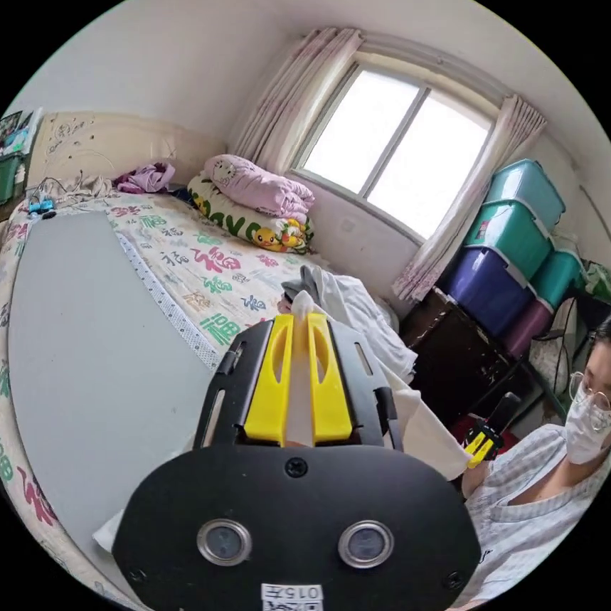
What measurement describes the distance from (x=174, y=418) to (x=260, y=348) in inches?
12.87

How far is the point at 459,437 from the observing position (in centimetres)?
74.6

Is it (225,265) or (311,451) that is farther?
(225,265)

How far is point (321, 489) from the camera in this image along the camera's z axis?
0.04 meters

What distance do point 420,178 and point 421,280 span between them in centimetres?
91.2

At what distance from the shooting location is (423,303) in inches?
47.19

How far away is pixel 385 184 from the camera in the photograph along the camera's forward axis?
4.805ft

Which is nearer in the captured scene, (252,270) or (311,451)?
(311,451)

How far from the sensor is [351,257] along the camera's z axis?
160.0cm

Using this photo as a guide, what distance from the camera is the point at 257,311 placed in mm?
663

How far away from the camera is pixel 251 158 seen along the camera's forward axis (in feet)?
5.13

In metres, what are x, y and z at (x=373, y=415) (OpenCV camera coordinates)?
(0.025, 0.040, 0.064)

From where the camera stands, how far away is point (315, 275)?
49.2 cm

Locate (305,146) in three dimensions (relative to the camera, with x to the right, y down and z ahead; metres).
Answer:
(0.006, -1.539, 1.575)

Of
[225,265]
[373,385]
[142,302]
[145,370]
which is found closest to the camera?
[373,385]

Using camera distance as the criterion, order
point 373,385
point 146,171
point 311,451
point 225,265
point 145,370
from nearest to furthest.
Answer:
1. point 311,451
2. point 373,385
3. point 145,370
4. point 225,265
5. point 146,171

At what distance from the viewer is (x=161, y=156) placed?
118.9 centimetres

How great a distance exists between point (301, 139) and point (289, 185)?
2.929 ft

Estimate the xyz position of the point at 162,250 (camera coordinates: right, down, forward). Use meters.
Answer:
(-0.582, -0.227, 0.674)

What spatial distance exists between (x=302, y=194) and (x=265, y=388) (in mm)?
1412

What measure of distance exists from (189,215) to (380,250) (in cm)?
140.5

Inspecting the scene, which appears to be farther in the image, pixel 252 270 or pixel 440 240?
pixel 440 240

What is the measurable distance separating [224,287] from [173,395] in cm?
44.8
